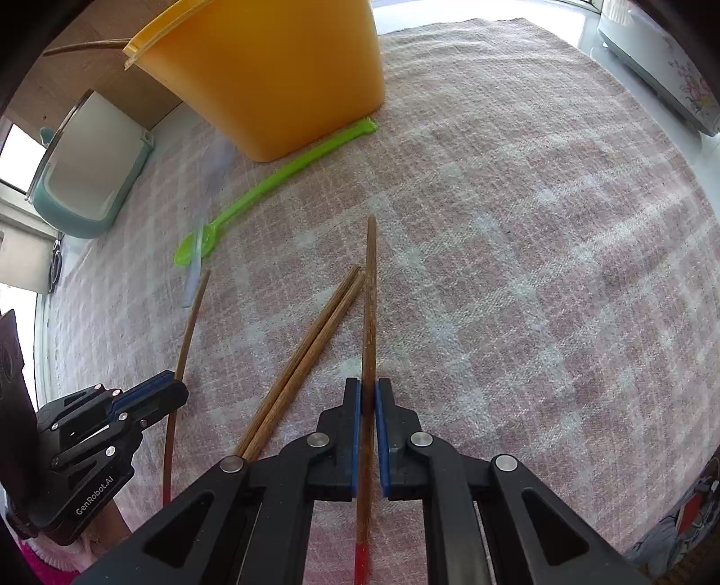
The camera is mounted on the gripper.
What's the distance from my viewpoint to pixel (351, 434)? 0.082 meters.
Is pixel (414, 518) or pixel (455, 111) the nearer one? Pixel (414, 518).
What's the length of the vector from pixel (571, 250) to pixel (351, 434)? 0.149 meters.
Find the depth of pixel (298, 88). 0.120 meters.
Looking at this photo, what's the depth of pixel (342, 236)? 0.153 meters.
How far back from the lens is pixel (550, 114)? 0.136 meters.
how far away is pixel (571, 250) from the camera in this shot 0.122 meters.
